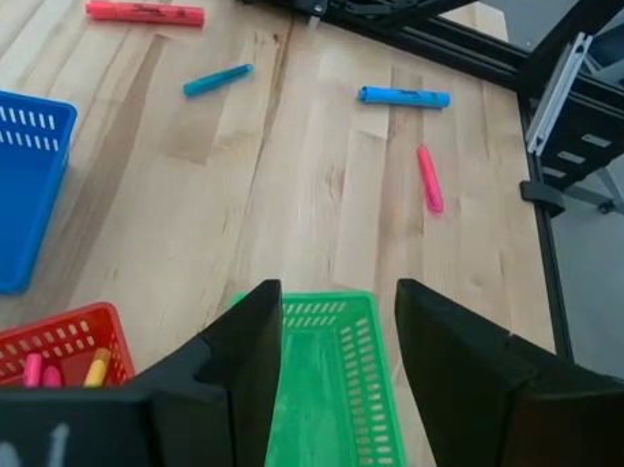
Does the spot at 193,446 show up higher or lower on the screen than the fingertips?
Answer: lower
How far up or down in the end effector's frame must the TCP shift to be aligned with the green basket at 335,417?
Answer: 8.0 in down
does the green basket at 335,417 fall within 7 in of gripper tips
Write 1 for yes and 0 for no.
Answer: 0
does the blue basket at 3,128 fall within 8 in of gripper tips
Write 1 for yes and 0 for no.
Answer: 0
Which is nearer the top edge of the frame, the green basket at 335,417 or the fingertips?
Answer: the fingertips
